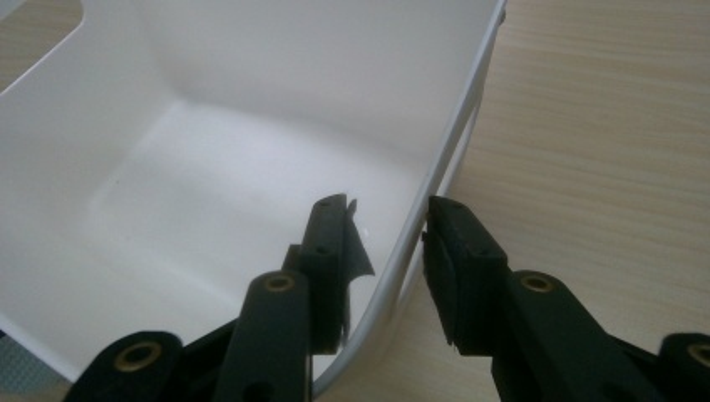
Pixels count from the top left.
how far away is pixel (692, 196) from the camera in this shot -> About 22.7 centimeters.
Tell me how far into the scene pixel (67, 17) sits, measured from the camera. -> I'd estimate 38.6 centimeters.
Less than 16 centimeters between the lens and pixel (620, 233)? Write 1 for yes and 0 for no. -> 0
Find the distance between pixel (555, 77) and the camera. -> 28.1 centimeters from the camera.
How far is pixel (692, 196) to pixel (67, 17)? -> ~57.6 centimeters
